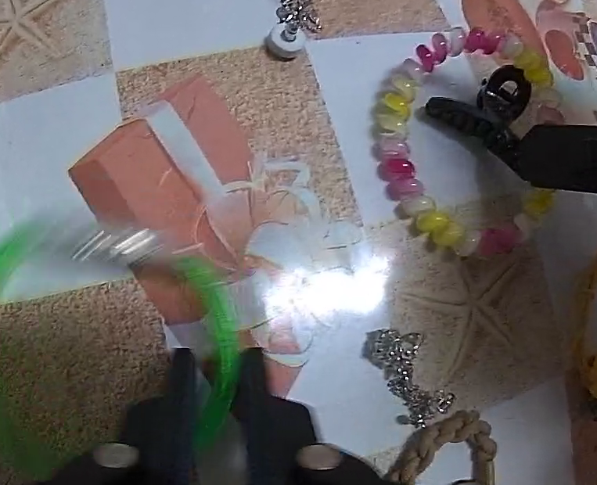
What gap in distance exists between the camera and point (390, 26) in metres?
0.16

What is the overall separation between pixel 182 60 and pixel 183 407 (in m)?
0.11

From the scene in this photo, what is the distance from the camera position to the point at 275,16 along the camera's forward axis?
6.10 inches

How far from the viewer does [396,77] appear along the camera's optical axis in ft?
0.52

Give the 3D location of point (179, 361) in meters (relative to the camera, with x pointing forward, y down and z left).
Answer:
(0.110, 0.028, 0.028)

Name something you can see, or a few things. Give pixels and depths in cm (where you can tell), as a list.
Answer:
- silver charm (293,18): 15.5 cm
- rope bracelet (450,448)
- patterned tablecloth (27,18): 13.6 cm
- silver chain (403,378)

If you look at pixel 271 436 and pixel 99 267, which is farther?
pixel 99 267

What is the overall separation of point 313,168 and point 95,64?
77 mm

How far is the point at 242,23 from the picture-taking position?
15.1 centimetres

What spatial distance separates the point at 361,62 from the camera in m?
0.16

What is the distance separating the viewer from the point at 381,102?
155mm

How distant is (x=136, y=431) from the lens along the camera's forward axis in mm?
86

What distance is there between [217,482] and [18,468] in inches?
2.24

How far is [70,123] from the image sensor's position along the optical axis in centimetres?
13.2

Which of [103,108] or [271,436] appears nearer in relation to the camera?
[271,436]

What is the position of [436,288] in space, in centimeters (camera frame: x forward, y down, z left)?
(14.5, 1.4, -4.3)

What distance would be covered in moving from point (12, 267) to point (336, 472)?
0.336ft

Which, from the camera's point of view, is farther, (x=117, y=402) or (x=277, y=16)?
(x=277, y=16)
